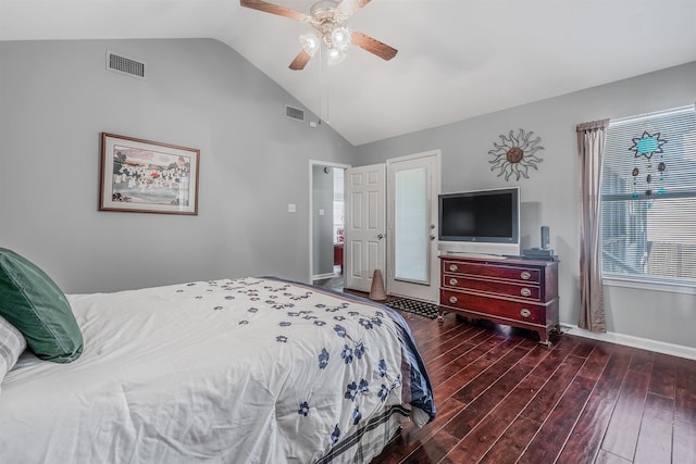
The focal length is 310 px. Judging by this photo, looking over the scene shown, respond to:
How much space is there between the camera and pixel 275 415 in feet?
3.63

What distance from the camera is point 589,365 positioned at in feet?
8.19

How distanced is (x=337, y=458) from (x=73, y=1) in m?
3.45

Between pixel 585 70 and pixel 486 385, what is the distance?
296 cm

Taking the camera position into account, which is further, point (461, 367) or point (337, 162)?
point (337, 162)

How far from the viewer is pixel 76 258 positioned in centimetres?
288

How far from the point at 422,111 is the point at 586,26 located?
184 centimetres

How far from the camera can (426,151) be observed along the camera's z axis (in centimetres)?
438

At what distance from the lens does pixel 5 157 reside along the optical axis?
2.54 metres

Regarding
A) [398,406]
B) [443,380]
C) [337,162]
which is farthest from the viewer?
[337,162]

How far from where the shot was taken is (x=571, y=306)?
3223 mm

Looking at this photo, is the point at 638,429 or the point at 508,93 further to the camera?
the point at 508,93

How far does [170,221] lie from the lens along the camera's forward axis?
3398 mm

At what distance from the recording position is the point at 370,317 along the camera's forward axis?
1562 millimetres

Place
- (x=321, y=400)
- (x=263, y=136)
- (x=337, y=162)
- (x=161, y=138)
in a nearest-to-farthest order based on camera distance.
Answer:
(x=321, y=400) → (x=161, y=138) → (x=263, y=136) → (x=337, y=162)

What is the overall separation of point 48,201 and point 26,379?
262 centimetres

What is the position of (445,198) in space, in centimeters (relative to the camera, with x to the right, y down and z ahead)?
(119, -41, 382)

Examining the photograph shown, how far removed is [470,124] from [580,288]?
7.34ft

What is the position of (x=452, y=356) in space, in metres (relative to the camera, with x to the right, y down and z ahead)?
(0.89, 1.06, 2.65)

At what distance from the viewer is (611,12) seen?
238 cm

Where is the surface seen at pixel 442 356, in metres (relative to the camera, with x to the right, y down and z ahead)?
(0.80, 1.06, 2.65)

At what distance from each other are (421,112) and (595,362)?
3.25 m

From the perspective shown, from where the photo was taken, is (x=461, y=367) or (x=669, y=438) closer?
(x=669, y=438)
